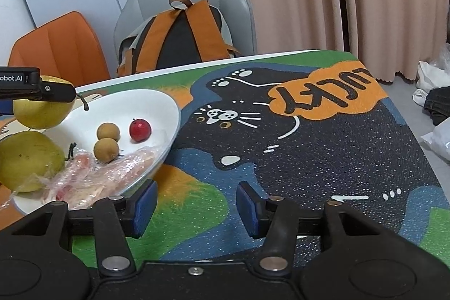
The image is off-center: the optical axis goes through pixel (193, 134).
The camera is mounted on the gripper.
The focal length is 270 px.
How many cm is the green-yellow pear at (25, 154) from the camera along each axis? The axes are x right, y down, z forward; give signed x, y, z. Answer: (-16.3, 3.2, 21.8)
